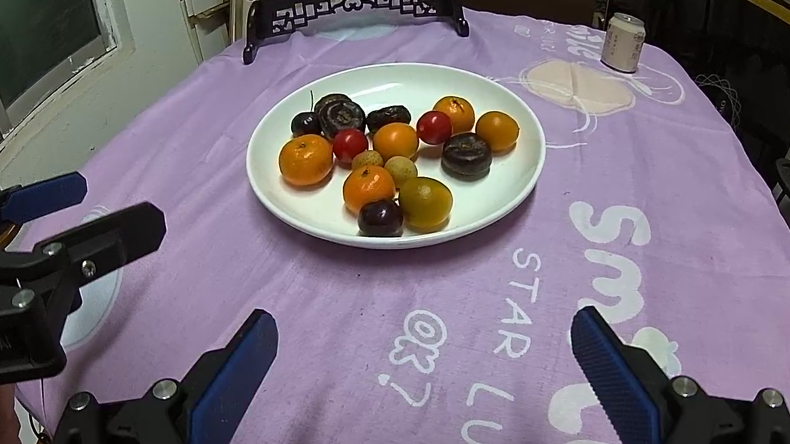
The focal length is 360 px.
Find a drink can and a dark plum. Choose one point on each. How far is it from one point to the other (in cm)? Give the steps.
Drink can: at (624, 42), depth ~ 46.2 cm
Dark plum: at (380, 218), depth ~ 23.1 cm
Difference in the image plane ~ 43.0 cm
Depth difference = 46.2 - 23.1 = 23.1 cm
Distance = sqrt(difference in the image plane**2 + depth difference**2) = sqrt(43.0**2 + 23.1**2) = 48.8 cm
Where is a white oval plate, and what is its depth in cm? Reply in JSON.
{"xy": [409, 76], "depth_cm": 38.6}
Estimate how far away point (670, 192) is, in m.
0.290
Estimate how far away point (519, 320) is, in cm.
21.4
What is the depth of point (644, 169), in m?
0.315
